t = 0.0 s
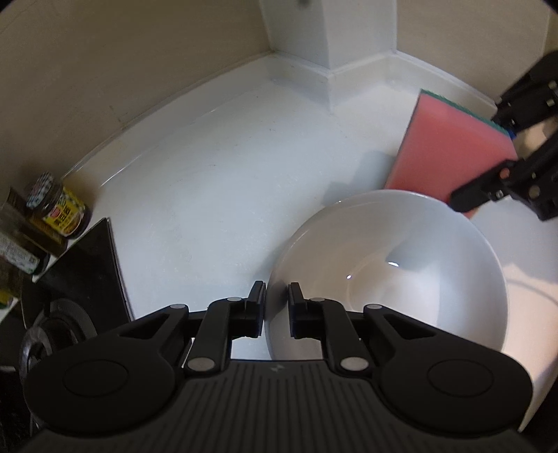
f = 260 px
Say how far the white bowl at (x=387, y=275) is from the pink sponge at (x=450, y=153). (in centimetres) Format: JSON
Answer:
{"answer_cm": 11}
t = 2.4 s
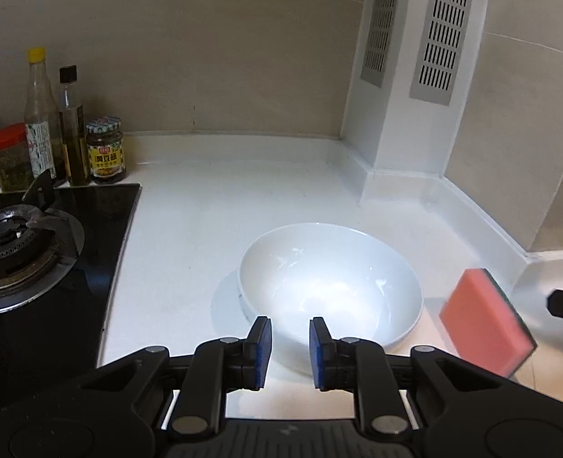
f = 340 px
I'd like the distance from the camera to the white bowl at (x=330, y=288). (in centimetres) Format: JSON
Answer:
{"answer_cm": 34}
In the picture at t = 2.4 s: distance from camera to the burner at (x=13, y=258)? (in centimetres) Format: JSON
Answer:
{"answer_cm": 28}
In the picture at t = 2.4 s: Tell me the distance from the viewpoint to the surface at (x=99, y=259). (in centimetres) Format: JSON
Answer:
{"answer_cm": 35}
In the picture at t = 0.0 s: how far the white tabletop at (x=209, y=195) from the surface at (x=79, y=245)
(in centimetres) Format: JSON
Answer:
{"answer_cm": 22}
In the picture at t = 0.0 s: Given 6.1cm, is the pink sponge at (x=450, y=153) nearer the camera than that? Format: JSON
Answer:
{"answer": false}
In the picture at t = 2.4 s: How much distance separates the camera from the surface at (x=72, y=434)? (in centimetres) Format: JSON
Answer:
{"answer_cm": 5}
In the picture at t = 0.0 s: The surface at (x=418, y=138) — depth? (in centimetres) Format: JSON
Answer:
{"answer_cm": 14}
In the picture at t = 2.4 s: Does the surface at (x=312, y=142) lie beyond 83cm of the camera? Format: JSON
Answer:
{"answer": false}
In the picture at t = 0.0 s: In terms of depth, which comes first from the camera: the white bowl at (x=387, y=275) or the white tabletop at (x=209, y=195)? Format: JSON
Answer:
{"answer": "white bowl"}
